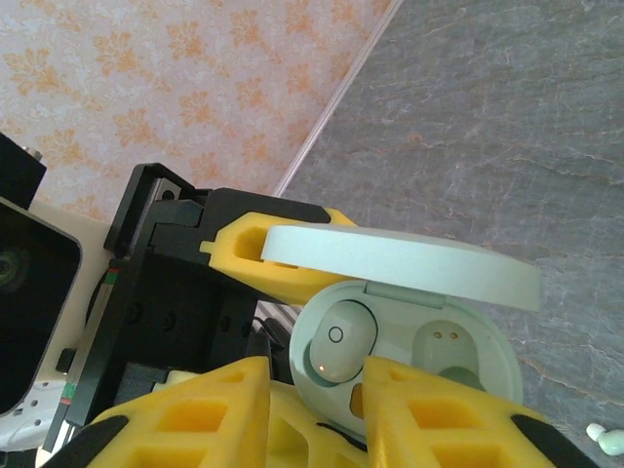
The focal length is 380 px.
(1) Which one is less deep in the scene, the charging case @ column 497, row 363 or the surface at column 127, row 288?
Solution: I'd say the charging case @ column 497, row 363.
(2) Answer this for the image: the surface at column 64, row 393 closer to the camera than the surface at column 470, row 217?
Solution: yes
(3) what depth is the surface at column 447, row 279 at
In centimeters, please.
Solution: Roughly 6.3 cm from the viewpoint.
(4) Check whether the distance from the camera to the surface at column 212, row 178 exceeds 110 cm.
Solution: no
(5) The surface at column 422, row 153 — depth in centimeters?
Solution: Estimated at 48.2 cm.
